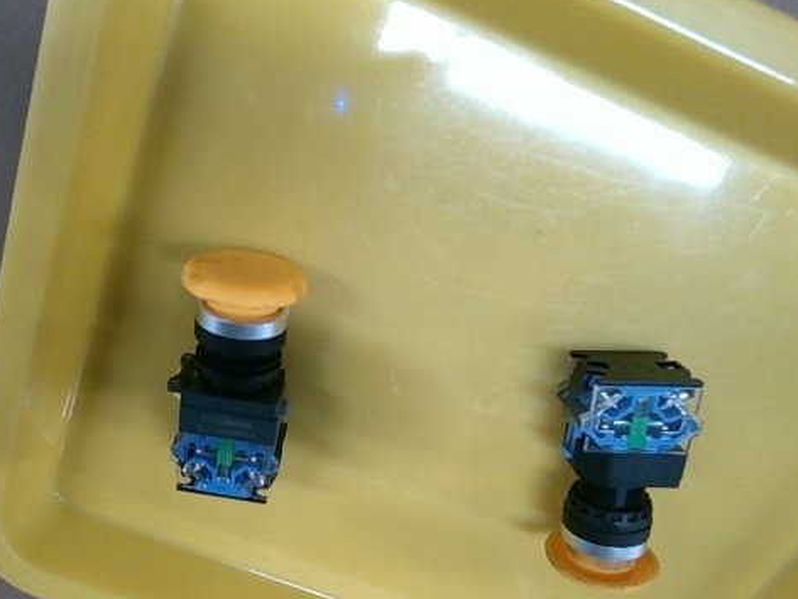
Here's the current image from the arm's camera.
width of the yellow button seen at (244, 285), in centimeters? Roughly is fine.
2cm
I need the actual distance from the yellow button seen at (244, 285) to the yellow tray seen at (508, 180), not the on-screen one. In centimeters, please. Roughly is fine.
8cm
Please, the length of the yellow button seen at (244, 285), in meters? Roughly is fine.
0.04m
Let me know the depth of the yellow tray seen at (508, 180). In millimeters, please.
195mm
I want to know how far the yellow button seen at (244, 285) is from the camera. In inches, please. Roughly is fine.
8in
